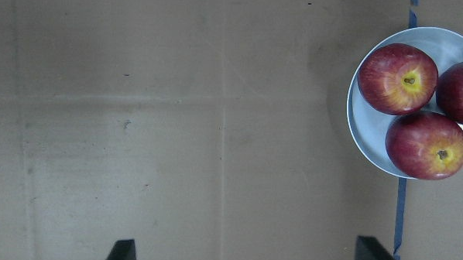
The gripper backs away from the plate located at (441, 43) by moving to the left.
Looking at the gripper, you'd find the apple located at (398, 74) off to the right in this shot.
